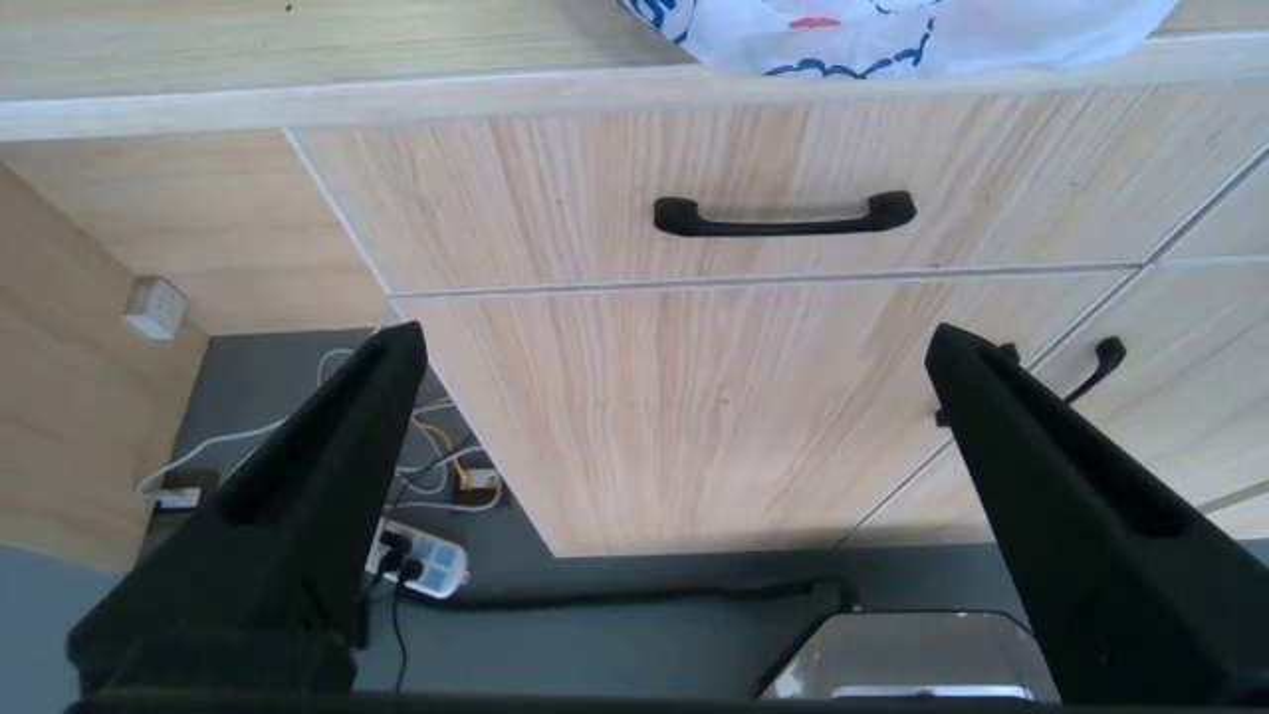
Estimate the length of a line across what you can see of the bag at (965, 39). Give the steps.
Physical size: about 16.8 cm
Endpoints: (673, 39), (1141, 39)
Size in the image = 1141 - 673 = 468 px
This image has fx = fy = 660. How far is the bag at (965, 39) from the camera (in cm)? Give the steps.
Depth = focal length * physical size / size in the image = 660 * 16.8 / 468 = 23.7 cm
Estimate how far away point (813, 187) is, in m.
0.312
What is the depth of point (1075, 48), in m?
0.232
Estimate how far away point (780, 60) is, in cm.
22.9
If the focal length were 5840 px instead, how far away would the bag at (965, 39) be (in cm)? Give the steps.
Depth = focal length * physical size / size in the image = 5840 * 16.8 / 468 = 209.6 cm
